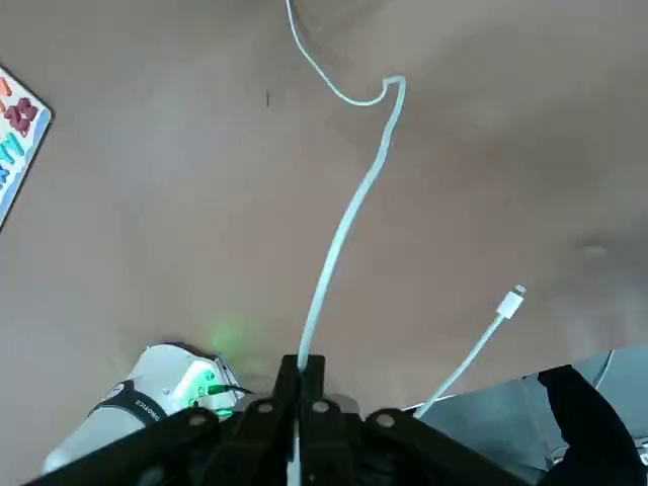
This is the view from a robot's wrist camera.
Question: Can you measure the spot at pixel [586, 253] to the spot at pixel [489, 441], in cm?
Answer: 118.4 cm

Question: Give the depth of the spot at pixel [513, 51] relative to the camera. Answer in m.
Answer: 0.452 m

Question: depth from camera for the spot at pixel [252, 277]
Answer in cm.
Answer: 61.0 cm

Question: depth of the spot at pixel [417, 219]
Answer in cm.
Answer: 53.3 cm

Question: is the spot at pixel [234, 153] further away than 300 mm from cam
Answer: Yes

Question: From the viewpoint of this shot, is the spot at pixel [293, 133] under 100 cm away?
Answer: Yes

